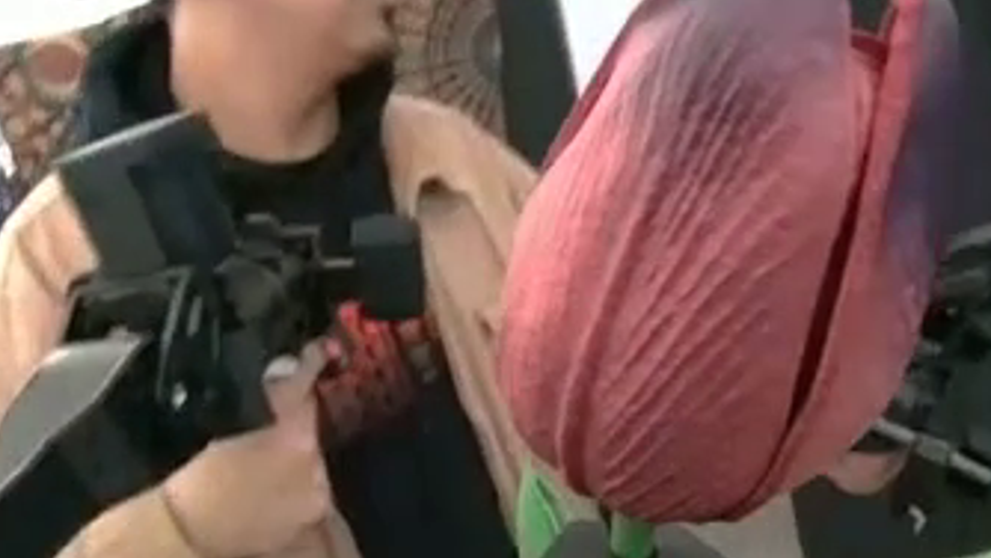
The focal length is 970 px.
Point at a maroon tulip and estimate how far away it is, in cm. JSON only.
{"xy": [710, 218], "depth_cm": 8.9}
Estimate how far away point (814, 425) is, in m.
0.09
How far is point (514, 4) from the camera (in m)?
1.78
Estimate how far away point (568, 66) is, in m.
1.83
